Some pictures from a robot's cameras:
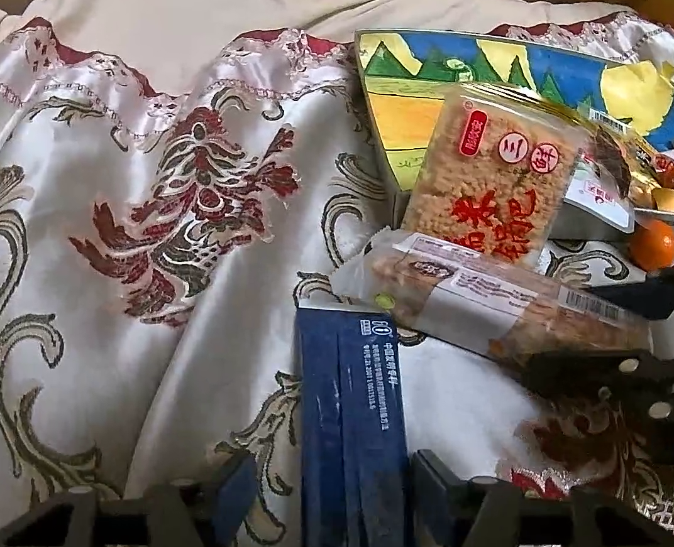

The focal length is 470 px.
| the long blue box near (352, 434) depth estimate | 157 mm |
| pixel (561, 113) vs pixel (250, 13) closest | Pixel (561, 113) |
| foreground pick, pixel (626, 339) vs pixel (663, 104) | Pixel (626, 339) |
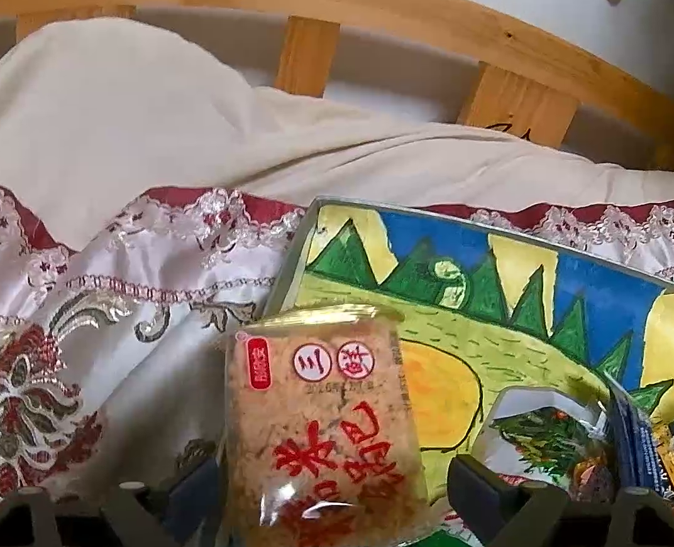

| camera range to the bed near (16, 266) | 247 mm |
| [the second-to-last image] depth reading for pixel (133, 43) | 347 mm |
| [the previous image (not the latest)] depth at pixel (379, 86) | 383 mm |
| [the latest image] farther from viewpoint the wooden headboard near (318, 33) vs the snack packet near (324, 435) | The wooden headboard |
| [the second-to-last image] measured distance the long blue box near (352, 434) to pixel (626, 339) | 118 mm |
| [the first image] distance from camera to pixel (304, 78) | 366 mm |
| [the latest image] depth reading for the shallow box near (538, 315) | 291 mm |
